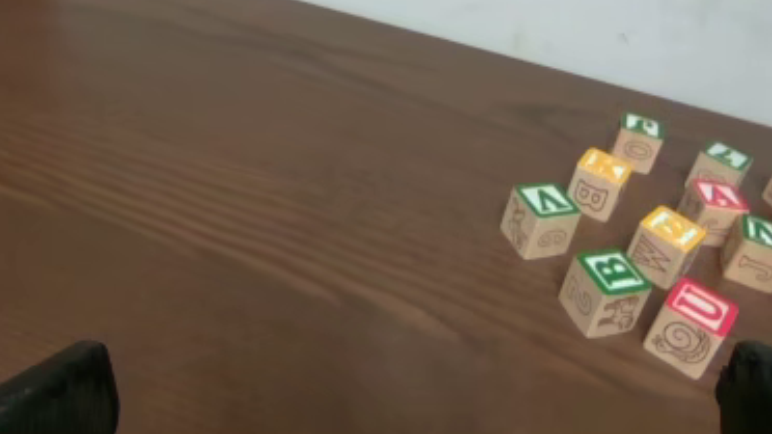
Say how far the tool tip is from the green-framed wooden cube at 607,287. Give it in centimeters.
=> 25.3
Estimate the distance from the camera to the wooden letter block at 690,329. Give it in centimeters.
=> 31.8
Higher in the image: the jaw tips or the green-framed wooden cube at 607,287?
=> The green-framed wooden cube at 607,287
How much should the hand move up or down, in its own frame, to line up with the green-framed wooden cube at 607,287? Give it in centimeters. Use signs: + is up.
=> -13.5
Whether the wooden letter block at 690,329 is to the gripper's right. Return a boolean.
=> True
